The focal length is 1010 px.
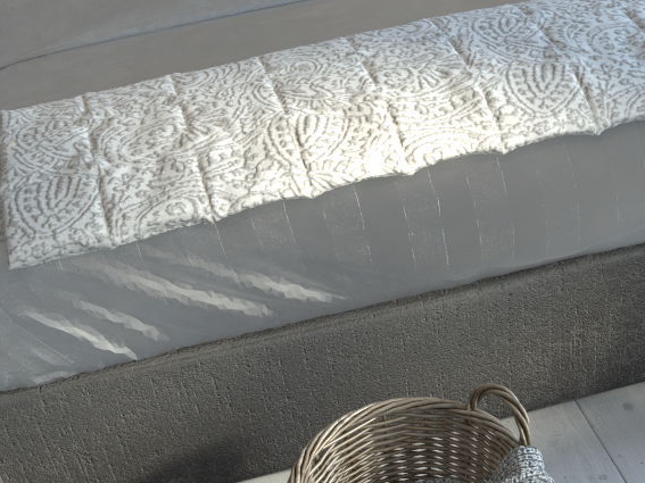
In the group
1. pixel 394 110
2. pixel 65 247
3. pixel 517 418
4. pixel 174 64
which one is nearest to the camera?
pixel 517 418

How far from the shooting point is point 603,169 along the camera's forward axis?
1456 mm

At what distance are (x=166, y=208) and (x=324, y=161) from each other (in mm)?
227

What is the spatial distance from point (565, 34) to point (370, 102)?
34 cm

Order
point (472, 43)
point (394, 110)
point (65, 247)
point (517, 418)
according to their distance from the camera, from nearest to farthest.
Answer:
point (517, 418), point (65, 247), point (394, 110), point (472, 43)

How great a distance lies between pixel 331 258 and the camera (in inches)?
56.1

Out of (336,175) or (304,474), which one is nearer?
(304,474)

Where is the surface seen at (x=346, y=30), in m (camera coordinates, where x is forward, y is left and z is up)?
(1.82, -0.04, 0.38)

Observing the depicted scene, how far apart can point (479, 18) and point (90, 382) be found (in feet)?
2.76

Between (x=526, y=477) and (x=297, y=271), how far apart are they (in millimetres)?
433

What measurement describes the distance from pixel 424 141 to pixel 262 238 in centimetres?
27

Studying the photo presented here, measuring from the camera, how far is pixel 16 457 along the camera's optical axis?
60.0 inches

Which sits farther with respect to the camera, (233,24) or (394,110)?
(233,24)

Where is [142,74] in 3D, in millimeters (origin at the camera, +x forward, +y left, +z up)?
(1797, 316, 294)

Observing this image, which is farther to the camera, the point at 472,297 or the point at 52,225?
the point at 472,297

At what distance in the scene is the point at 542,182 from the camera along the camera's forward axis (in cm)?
145

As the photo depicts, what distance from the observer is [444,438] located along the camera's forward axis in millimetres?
1396

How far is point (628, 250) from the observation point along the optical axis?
156 centimetres

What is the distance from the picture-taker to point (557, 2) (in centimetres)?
168

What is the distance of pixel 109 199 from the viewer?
55.0 inches

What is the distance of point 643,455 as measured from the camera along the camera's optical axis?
162cm

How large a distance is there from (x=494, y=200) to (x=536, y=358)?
329 millimetres

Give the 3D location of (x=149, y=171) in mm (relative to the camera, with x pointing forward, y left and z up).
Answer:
(1428, 242, 99)
